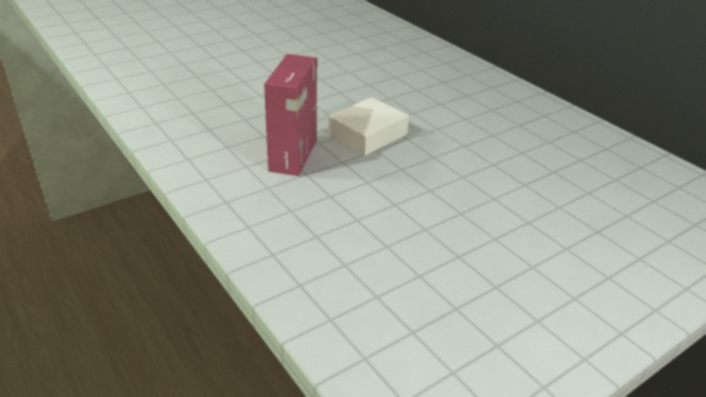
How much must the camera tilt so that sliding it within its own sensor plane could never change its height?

54°

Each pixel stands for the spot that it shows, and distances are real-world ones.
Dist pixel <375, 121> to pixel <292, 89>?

155 mm

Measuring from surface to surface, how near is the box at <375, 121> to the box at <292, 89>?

21 mm

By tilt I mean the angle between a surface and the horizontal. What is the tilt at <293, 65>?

0°

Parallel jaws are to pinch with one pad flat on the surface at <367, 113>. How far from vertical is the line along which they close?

0°

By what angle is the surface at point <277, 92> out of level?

90°

